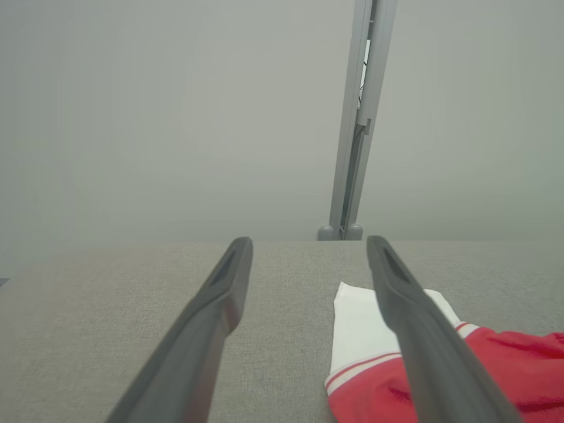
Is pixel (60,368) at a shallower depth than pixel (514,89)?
Yes
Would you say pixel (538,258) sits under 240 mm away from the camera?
No
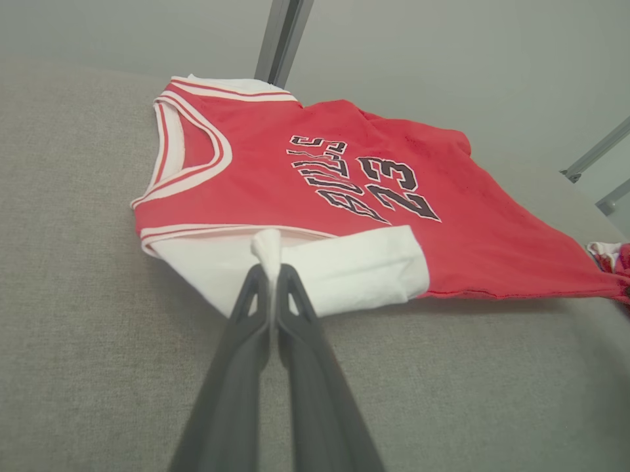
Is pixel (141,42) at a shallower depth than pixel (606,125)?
Yes
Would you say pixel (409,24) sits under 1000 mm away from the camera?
Yes
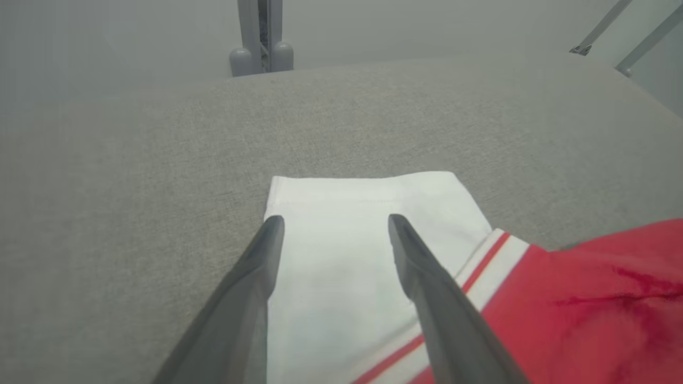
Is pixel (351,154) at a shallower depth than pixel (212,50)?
Yes
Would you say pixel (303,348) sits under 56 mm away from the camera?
No
